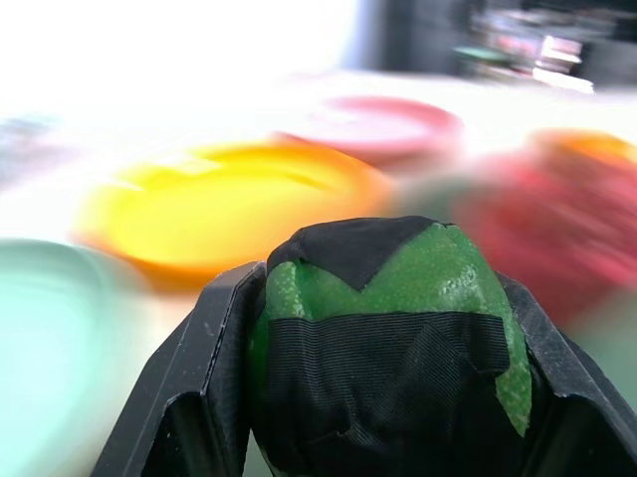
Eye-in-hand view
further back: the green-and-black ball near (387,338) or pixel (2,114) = pixel (2,114)
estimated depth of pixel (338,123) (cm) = 47.8
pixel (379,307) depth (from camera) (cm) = 6.5
